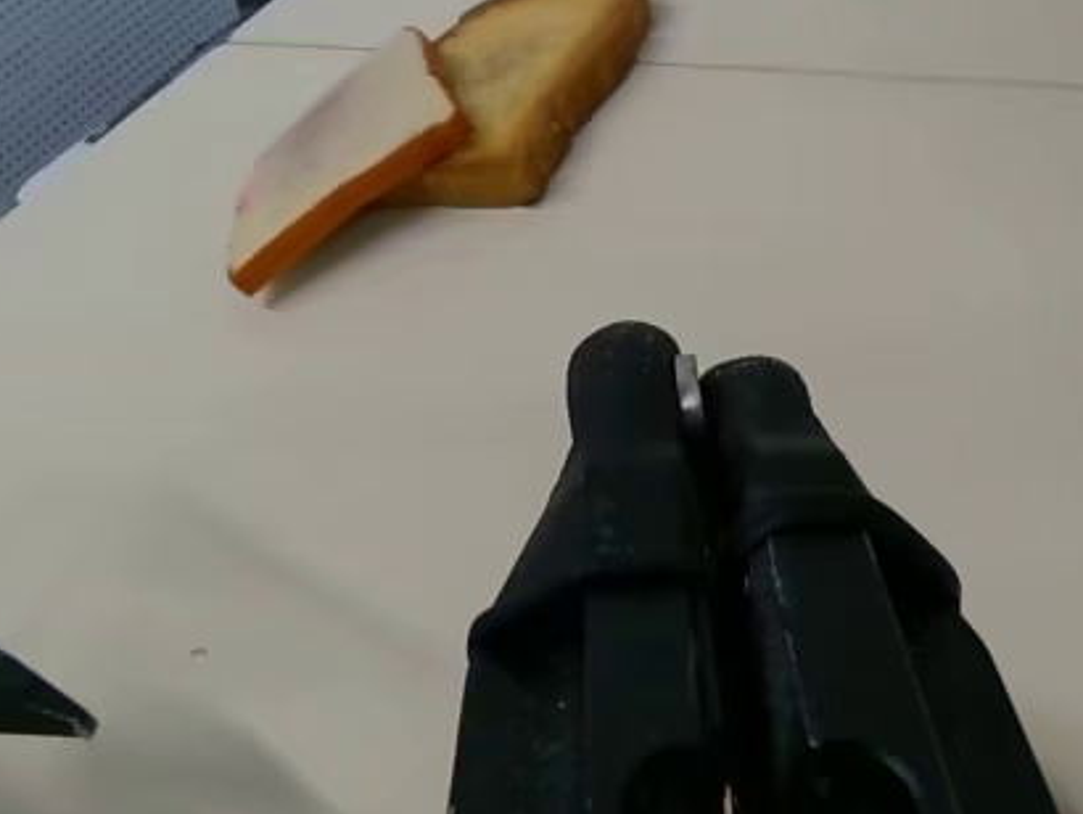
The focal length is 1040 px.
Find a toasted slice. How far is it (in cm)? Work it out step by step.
Pixel: (389, 120)
Edges: (229, 236), (440, 80)
Apparent span = √((440 - 229)² + (236 - 80)²) = 262 px
Real span ≈ 10.4 cm
Distance from the camera = focal length × real span / apparent span = 1040 × 10.4 / 262 = 41.3 cm
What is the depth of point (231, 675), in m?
0.266
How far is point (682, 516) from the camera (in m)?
0.070
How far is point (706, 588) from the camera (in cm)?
6.6
